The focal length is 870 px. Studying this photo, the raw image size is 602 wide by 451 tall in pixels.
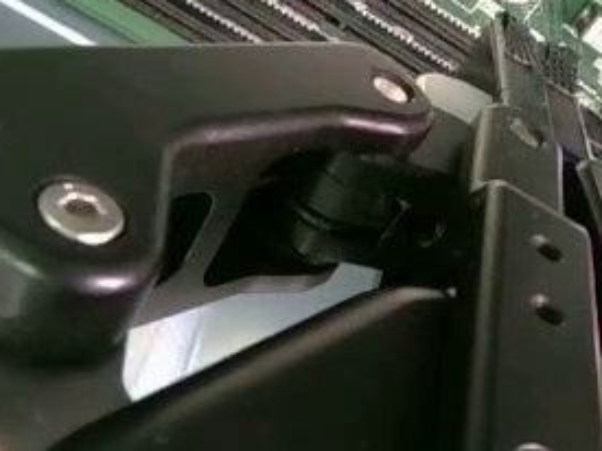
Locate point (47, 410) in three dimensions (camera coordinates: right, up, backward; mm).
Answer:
(-21, -15, -75)

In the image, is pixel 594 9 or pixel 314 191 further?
pixel 594 9

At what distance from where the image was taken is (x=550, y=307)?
90 mm

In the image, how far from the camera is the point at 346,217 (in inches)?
4.64

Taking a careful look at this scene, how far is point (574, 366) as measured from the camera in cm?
8.3

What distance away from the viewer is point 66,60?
0.097 m

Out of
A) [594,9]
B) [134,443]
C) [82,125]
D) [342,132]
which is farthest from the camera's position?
[594,9]

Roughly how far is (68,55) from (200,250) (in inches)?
1.01

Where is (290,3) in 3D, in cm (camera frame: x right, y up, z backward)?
(-0.2, 4.9, -19.8)

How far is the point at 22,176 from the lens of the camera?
0.081m

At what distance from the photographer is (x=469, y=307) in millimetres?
88

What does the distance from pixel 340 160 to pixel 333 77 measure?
0.011m

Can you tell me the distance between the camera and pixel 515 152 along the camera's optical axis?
0.123 m

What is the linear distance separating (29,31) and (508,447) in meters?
0.162

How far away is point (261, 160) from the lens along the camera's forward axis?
0.106 m

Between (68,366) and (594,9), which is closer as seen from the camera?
(68,366)

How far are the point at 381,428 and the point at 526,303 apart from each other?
0.88 inches

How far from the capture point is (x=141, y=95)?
0.320ft

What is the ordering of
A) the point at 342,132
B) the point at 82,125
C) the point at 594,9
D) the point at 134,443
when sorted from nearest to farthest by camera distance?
the point at 134,443, the point at 82,125, the point at 342,132, the point at 594,9

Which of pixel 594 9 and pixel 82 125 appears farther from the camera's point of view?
pixel 594 9

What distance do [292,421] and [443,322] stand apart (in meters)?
0.025

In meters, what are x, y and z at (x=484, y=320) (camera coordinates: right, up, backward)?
(0.018, -0.009, -0.084)

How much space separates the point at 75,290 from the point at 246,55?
0.048 meters
